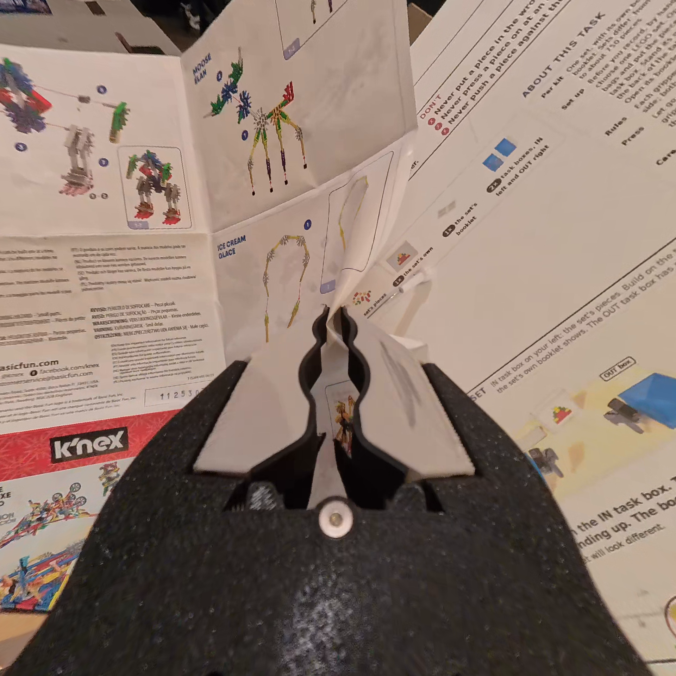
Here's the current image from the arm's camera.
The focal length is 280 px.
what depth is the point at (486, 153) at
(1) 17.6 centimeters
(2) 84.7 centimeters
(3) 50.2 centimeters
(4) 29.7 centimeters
1
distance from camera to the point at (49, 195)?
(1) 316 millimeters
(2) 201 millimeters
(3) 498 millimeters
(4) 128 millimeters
2
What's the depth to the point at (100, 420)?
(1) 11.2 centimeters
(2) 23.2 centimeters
2
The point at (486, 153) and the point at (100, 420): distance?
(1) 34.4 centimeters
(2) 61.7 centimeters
1
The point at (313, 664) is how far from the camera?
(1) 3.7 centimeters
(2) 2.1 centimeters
1
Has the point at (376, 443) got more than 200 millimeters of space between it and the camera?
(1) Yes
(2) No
2
